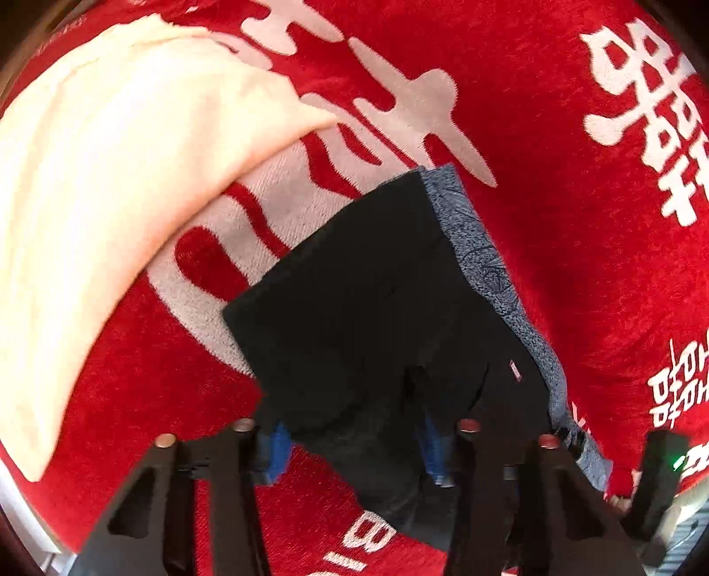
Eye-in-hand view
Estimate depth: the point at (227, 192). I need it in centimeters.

11.2cm

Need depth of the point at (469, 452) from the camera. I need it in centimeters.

6.7cm

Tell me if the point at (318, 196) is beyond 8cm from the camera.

yes

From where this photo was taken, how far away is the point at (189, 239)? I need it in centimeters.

10.1cm

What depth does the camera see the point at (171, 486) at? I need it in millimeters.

47mm

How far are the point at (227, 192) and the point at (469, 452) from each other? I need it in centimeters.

14.2cm

